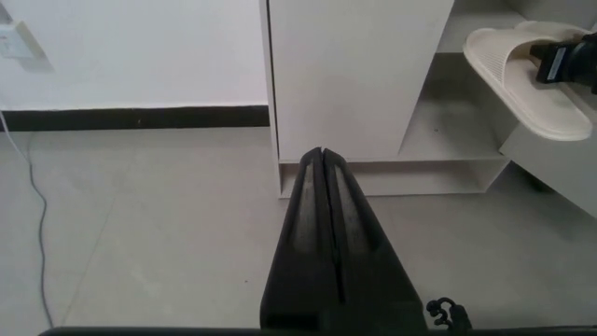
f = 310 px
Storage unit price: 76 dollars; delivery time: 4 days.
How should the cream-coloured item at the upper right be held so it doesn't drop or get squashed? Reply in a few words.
Grip it firmly but gently.
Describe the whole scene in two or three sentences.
A black gripper points into a room with a pale floor and a white wall with a dark strip along its base. A white cabinet with open shelves stands at the back. At the upper right, a black gripper is next to a cream-coloured item that looks like a slipper.
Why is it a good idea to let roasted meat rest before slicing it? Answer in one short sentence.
Resting helps the meat keep its juices when it is cut.
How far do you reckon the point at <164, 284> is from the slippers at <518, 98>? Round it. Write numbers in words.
seventy-four centimetres
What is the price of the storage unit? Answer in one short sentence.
The storage unit costs 76 dollars.
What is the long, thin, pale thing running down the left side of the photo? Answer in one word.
Cable
